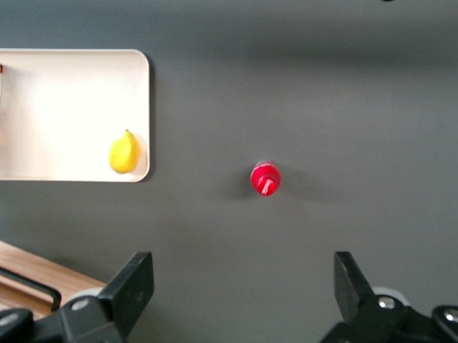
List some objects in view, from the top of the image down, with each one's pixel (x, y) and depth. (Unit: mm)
beige tray: [61, 111], 627 mm
yellow pear: [125, 151], 596 mm
red bottle: [264, 177], 466 mm

